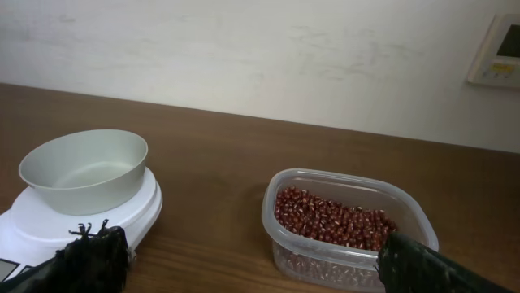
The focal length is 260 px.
left or right of the jaws: the bowl at <82, 170> Answer: left
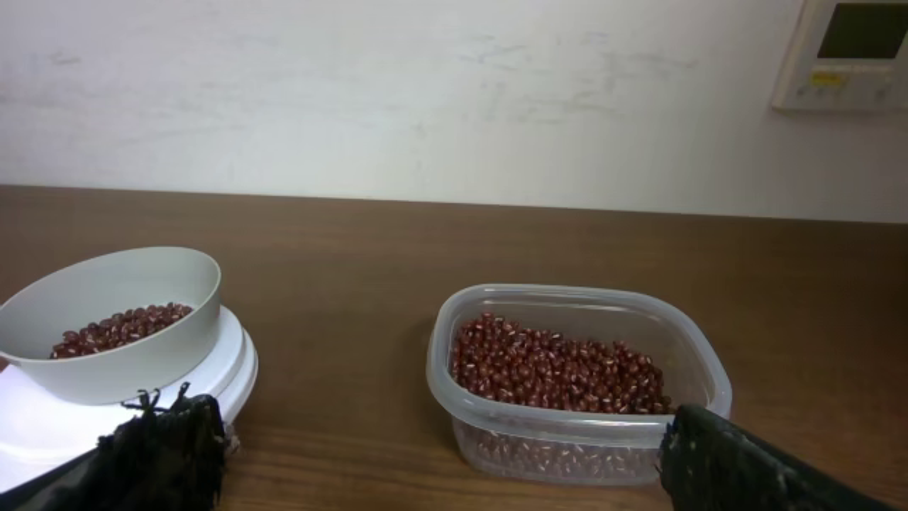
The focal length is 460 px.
left or right of the jaws: the bowl at <121, 281> Answer: left
